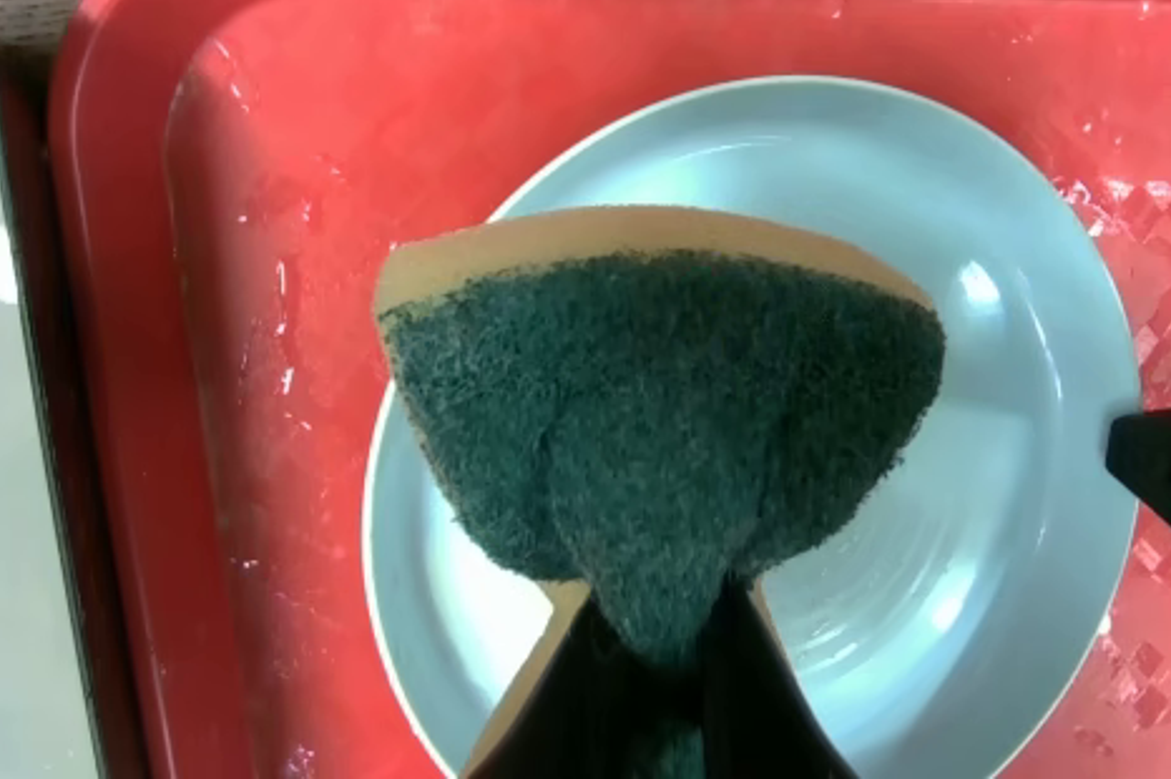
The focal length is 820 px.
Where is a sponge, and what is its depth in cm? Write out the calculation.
Pixel: (659, 413)
Edges: (456, 512), (943, 344)
Size in the image = sqrt((943 - 456)**2 + (512 - 344)**2) = 515 px
Real size ~ 5.2 cm
Distance = focal length * real size / size in the image = 820 * 5.2 / 515 = 8.3 cm
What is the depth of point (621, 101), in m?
0.178
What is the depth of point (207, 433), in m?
0.163
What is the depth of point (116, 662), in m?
0.147
